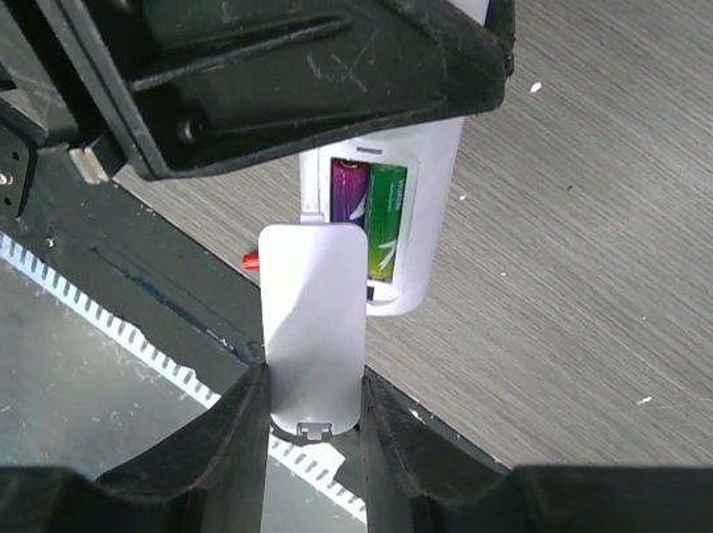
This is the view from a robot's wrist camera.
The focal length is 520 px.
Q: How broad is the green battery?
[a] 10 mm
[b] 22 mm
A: a
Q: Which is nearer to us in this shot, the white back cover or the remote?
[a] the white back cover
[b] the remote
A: a
